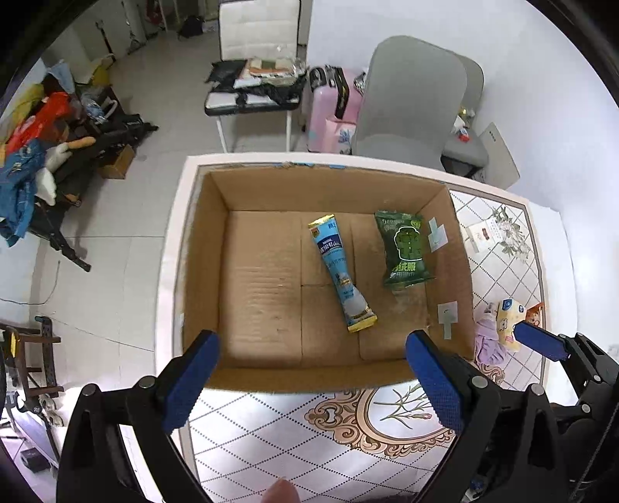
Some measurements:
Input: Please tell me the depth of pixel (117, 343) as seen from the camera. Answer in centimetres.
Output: around 91.0 centimetres
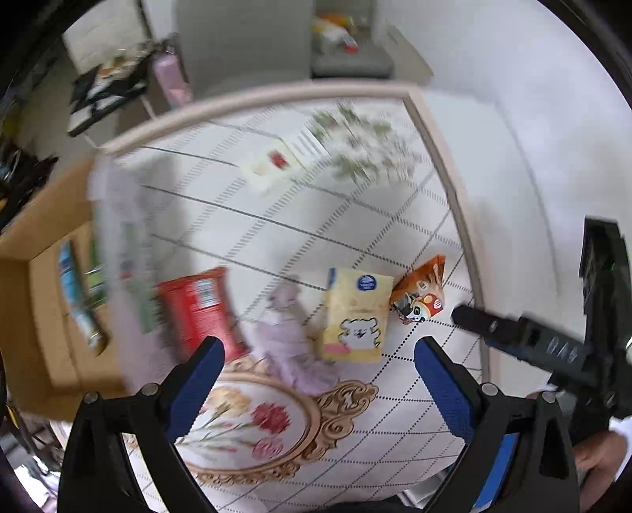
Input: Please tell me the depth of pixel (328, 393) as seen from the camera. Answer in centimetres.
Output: around 27.2 centimetres
